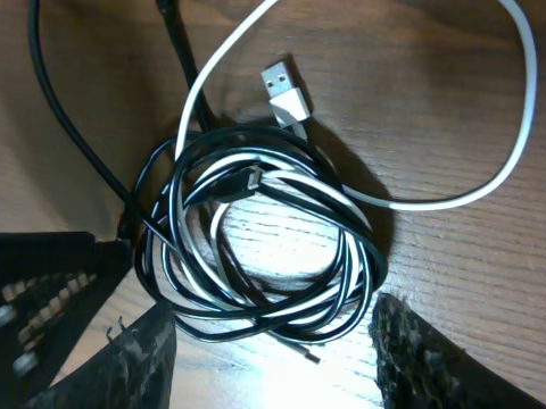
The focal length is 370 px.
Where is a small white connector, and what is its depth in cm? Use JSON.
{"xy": [287, 101], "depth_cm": 15.7}
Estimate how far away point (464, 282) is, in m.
0.159
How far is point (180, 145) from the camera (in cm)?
17.3
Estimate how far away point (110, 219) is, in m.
0.213
